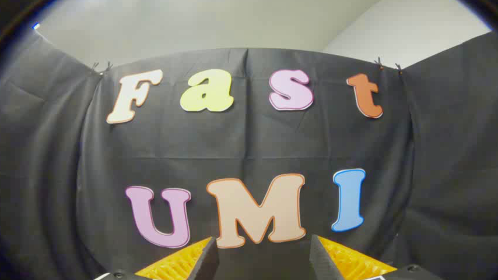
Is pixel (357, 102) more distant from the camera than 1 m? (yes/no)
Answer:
no
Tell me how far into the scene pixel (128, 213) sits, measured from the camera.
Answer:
Roughly 0.636 m.
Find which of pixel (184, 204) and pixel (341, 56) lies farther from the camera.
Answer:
Pixel (341, 56) is the more distant one.
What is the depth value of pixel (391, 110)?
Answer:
The camera is 0.801 m from pixel (391, 110).
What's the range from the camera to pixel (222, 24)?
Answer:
Roughly 1.783 m from the viewpoint.
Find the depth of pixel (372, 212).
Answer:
It's roughly 0.657 m from the lens.
